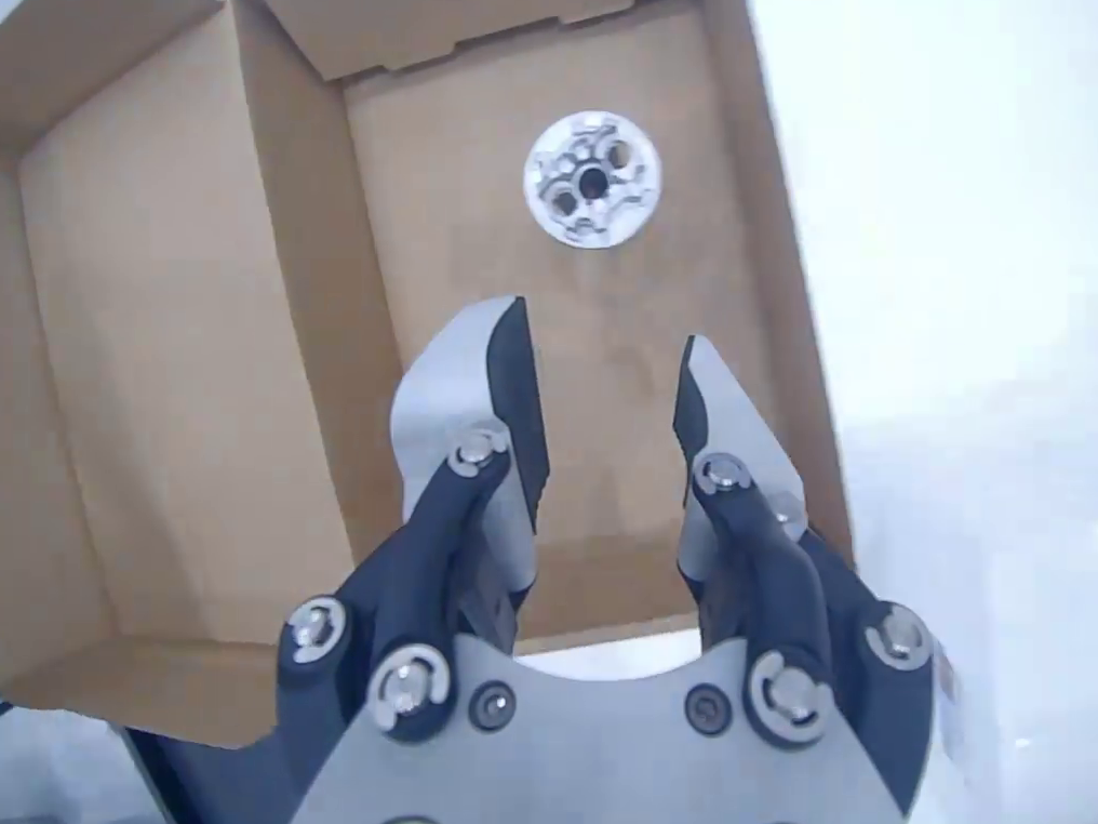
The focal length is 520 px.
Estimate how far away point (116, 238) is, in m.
0.26
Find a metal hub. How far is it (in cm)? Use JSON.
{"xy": [590, 180], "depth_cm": 25.1}
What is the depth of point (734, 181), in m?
0.26
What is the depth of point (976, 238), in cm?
25.3
